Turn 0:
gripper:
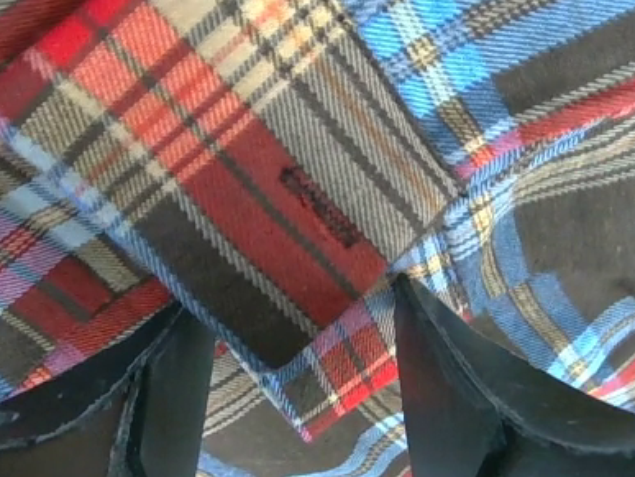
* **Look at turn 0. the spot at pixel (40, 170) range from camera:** 11 centimetres
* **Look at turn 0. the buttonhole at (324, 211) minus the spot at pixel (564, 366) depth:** -7 centimetres
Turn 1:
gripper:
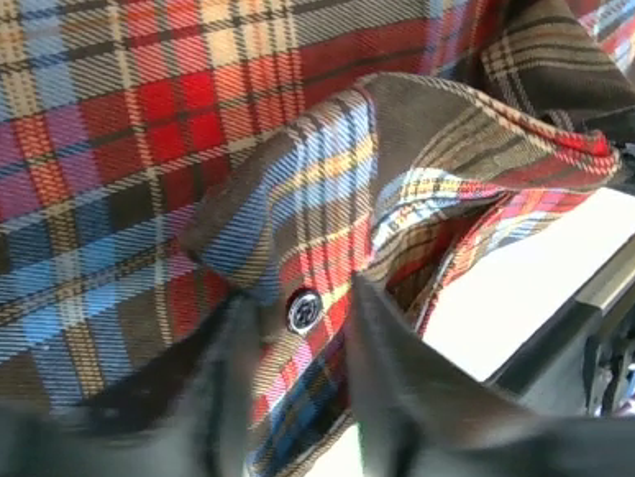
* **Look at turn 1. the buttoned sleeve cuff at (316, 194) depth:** 14 centimetres
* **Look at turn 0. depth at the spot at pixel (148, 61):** 10 centimetres
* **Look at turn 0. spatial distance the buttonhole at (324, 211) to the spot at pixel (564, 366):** 11 centimetres
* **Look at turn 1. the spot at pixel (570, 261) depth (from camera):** 38 centimetres
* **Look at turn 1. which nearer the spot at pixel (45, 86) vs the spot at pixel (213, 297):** The spot at pixel (45, 86)
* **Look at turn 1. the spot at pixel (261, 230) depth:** 13 centimetres
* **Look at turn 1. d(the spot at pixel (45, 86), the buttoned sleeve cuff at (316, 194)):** 6 centimetres
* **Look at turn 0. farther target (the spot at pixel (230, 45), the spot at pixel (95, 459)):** The spot at pixel (230, 45)
